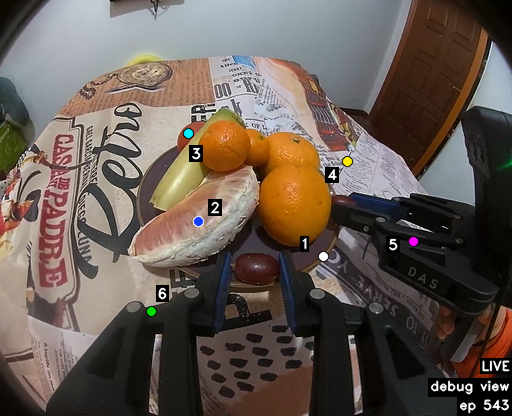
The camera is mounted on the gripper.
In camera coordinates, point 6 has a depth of 6.6 centimetres.
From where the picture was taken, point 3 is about 18.2 centimetres away.
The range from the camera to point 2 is 11.0 centimetres.
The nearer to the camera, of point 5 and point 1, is point 5.
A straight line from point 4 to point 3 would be 21.5 centimetres long.
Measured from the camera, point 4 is 26.0 centimetres away.
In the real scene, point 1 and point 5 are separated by 7.2 centimetres, point to point.
